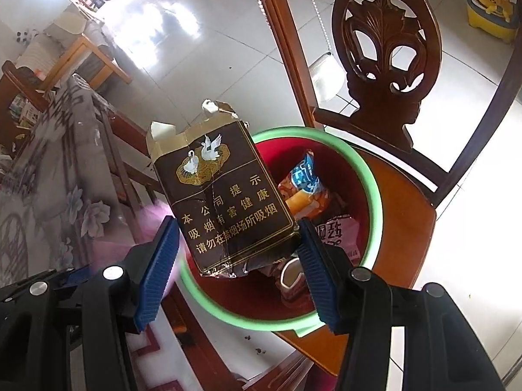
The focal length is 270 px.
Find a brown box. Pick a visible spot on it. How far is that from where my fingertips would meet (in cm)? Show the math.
Where the fingertips would meet: pixel (238, 230), depth ≈ 12.9 cm
Brown box: pixel (237, 224), depth ≈ 11.2 cm
Ahead = object depth - fingertip depth = 11.2 - 12.9 = -1.7 cm
Right of the fingertips ≈ -0.1 cm
Down from the fingertips ≈ -0.8 cm
Distance = √(ahead² + right² + down²) = √((-1.7)² + (-0.1)² + (-0.8)²) = 1.9 cm
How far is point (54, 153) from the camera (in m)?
0.472
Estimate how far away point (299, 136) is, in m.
0.325
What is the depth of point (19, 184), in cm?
53.3
